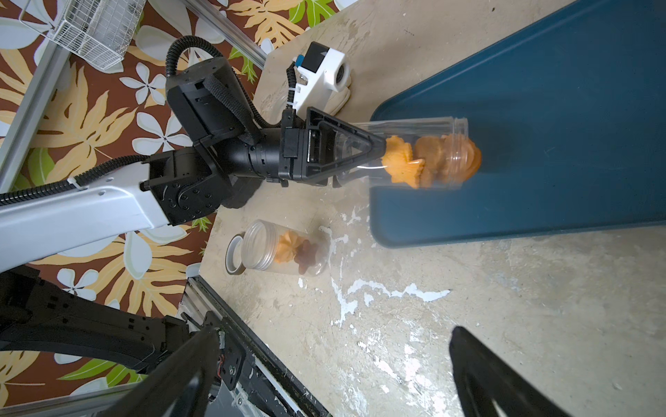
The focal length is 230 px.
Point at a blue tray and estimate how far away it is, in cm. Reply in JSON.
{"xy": [540, 144], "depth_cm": 23.7}
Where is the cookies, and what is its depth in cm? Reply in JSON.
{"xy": [432, 158], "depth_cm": 20.7}
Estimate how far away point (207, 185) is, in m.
0.26
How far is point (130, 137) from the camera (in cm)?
60.3
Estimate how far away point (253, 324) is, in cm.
47.6
